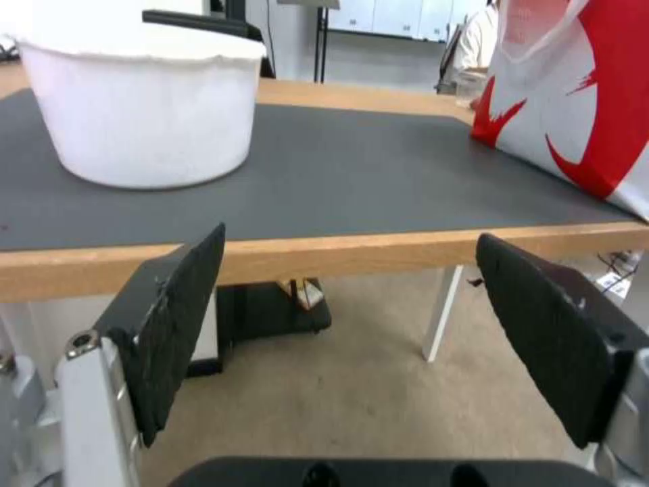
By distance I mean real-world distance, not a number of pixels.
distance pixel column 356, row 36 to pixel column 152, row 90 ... 3.18 metres
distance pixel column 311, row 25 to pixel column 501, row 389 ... 2.67 metres
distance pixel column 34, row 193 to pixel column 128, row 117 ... 0.11 metres
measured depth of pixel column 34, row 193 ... 0.29 metres
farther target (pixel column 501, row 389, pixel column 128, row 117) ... pixel column 501, row 389
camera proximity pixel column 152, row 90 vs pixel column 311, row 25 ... pixel column 152, row 90
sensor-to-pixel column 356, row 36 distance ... 3.11 metres
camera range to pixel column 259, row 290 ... 1.40 metres
